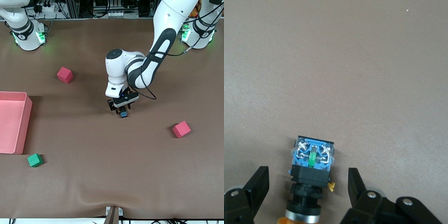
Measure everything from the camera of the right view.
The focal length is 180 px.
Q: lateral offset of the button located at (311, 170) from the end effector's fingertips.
0.4 centimeters right
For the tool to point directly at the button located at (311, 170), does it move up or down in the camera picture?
up
